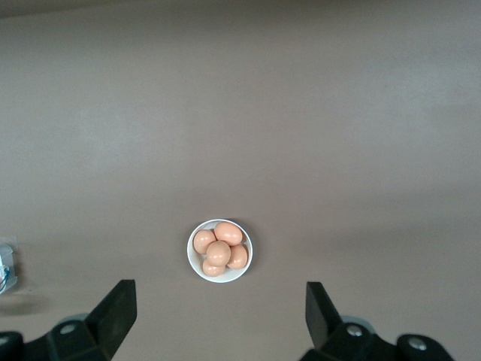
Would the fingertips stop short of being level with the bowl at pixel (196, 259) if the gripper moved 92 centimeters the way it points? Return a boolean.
False
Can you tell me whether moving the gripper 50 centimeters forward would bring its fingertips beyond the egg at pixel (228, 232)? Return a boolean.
True
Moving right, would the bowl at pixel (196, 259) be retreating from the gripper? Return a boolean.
False
